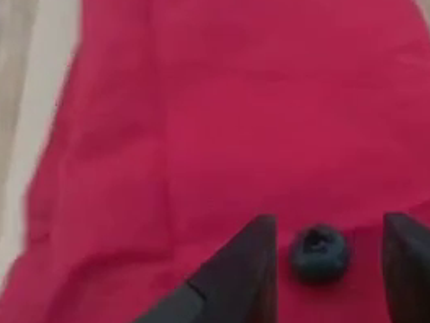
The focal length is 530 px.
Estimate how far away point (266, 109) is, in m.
0.162
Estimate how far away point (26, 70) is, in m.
0.194
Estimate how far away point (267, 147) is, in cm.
15.4
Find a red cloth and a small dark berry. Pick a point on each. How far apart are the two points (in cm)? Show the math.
Red cloth: pixel (248, 90), depth ~ 16.8 cm
Small dark berry: pixel (320, 250), depth ~ 12.9 cm
Difference across the image ~ 4.7 cm
Depth difference = 16.8 - 12.9 = 3.9 cm
Total distance = sqrt(difference across the image**2 + depth difference**2) = sqrt(4.7**2 + 3.9**2) = 6.1 cm
